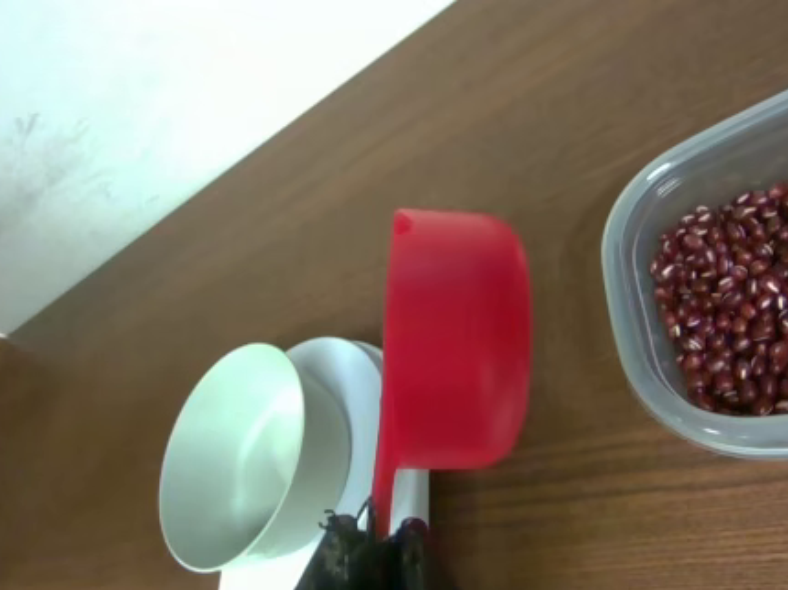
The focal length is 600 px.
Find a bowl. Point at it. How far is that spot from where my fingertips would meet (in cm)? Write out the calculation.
Where the fingertips would meet: at (387, 547), depth ≈ 9.5 cm
Bowl: at (257, 449), depth ≈ 36.6 cm
Forward = object depth − fingertip depth = 36.6 − 9.5 = 27.1 cm
Right of the fingertips ≈ -8.1 cm
Down from the fingertips ≈ 3.9 cm
Straight-line distance = √(forward² + right² + down²) = √(27.1² + (-8.1)² + 3.9²) = 28.6 cm
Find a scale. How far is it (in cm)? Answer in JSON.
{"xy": [343, 363], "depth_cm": 34.9}
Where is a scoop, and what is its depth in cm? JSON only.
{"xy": [457, 341], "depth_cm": 9.2}
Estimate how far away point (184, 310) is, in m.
0.600
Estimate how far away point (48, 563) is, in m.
0.585
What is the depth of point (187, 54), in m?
0.537
